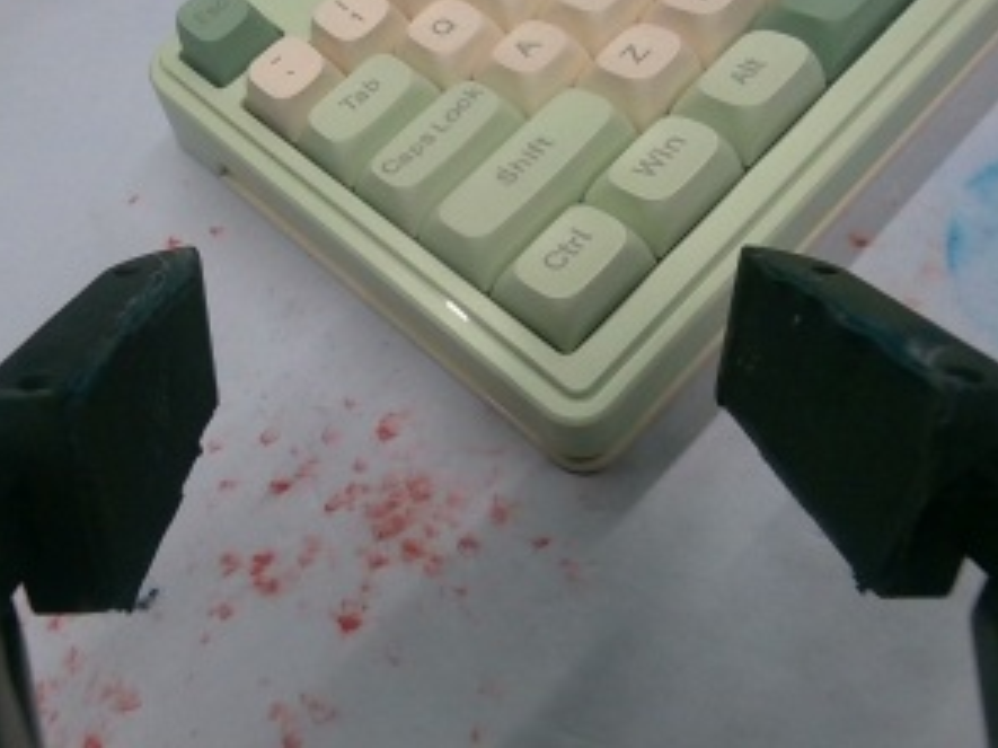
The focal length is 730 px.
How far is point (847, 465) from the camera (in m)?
0.08
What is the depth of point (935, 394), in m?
0.07
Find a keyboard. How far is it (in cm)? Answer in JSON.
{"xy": [526, 116], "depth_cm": 14.3}
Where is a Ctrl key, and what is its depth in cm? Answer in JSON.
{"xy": [586, 262], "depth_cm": 11.8}
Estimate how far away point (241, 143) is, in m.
0.16
